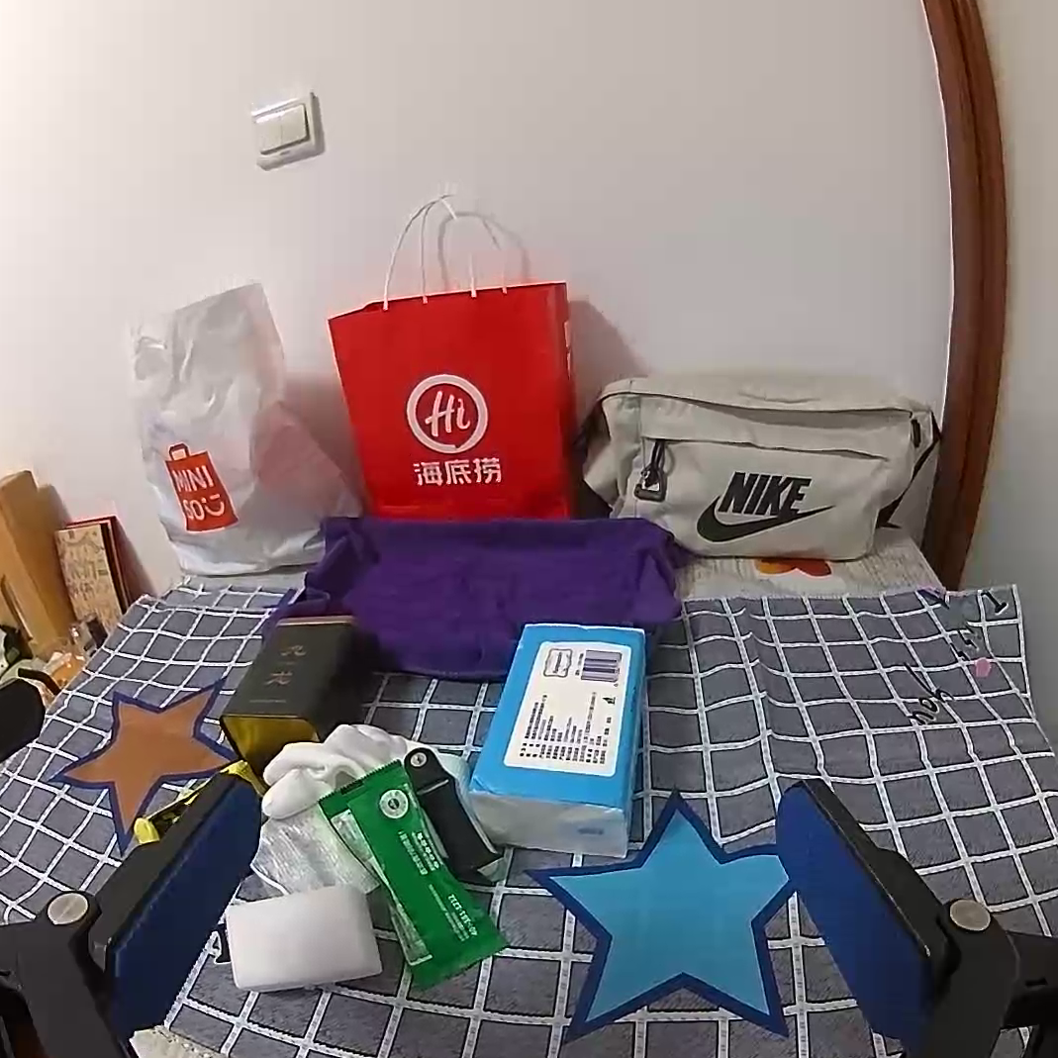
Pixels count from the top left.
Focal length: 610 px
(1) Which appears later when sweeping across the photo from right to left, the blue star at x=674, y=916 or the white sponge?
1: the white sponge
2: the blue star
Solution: 1
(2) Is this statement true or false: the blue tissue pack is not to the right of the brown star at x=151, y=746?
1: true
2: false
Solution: 2
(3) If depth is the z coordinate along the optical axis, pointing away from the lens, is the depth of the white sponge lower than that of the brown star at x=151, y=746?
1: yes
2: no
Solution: 1
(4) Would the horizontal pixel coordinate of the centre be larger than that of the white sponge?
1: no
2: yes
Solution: 2
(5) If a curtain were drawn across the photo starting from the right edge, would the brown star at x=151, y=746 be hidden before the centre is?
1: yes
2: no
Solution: 2
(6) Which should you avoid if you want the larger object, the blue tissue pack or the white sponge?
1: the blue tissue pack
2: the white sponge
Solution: 2
